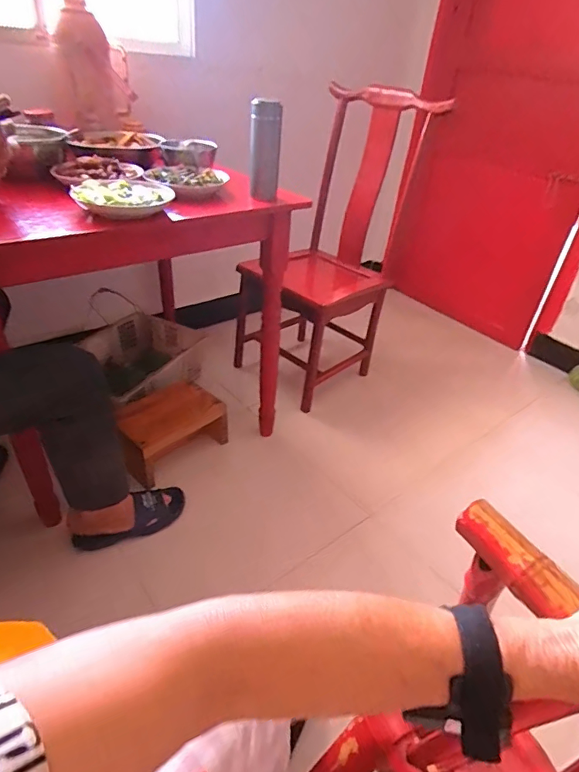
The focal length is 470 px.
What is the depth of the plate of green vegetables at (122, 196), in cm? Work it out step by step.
Edges: (70, 197), (175, 197)
Physical size ≈ 20.1 cm
Size in pixels = 175 - 70 = 105 px
Distance = focal length × physical size / size in pixels = 470 × 20.1 / 105 = 90.0 cm
